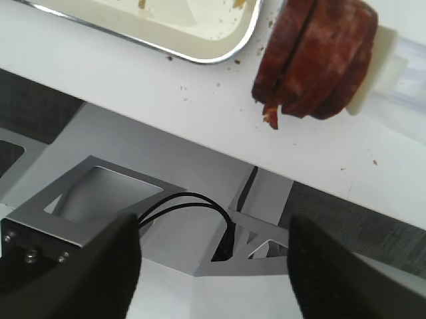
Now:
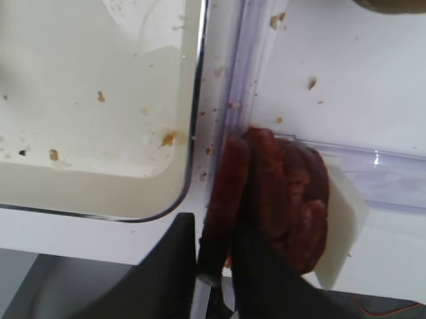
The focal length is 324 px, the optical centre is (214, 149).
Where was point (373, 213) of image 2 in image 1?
[408, 118]
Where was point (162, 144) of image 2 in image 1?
[234, 6]
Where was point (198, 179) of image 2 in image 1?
[254, 52]
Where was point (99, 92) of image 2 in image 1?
out of view
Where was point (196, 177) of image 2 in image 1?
[253, 51]
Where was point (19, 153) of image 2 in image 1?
out of view
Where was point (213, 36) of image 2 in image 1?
out of view
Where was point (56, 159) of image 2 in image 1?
[142, 7]
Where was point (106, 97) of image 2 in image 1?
out of view
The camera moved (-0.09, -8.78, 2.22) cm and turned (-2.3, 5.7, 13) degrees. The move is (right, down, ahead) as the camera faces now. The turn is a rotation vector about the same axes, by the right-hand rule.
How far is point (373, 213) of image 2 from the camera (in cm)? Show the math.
Match in image 1: (408, 118)
Lens distortion: small
Without the rotation = (408, 118) rotated by (2.3, -5.7, -13) degrees = (355, 69)
Disparity in y = 69 - 213 = -144 px
Pixels from centre = 69 - 149 = -80 px
Depth = (focal length · move down - pixels from centre · move ahead) / disparity = (324 · (-8.78) - (-80) · 2.22) / (-144) = (-2844.72 - (-177.6)) / (-144) = -2667.12 / (-144) = 18.5 cm
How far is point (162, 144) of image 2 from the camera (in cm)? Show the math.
Match in image 1: (234, 6)
Lens distortion: small
Without the rotation = (234, 6) rotated by (2.3, -5.7, -13) degrees = (167, -7)
Disparity in y = -7 - 144 = -151 px
Pixels from centre = -7 - 149 = -156 px
Depth = (focal length · move down - pixels from centre · move ahead) / disparity = (324 · (-8.78) - (-156) · 2.22) / (-151) = (-2844.72 - (-346.32)) / (-151) = -2498.4 / (-151) = 16.5 cm
